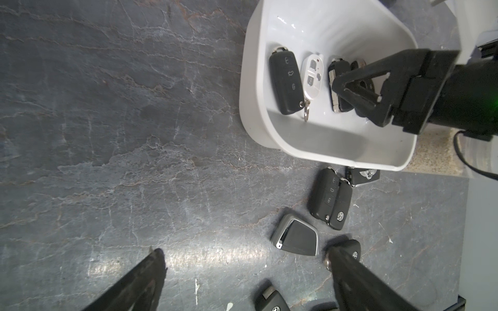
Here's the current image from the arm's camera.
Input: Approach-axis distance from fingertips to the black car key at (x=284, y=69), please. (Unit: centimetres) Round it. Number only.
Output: 15
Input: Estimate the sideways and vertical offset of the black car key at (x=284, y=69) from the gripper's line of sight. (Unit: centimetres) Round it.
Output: 4 right, then 8 up
